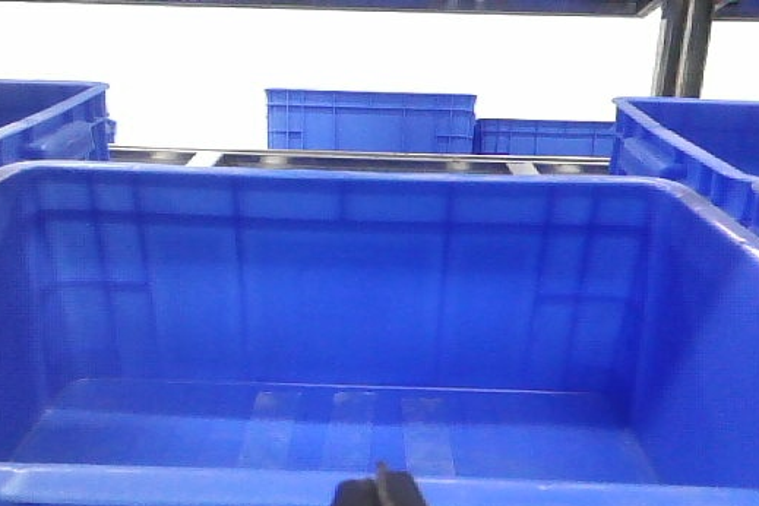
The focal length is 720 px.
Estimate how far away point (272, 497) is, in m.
0.18
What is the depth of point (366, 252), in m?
0.48
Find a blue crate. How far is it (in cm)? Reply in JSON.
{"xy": [316, 120], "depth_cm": 133.3}
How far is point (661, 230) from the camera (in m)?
0.45
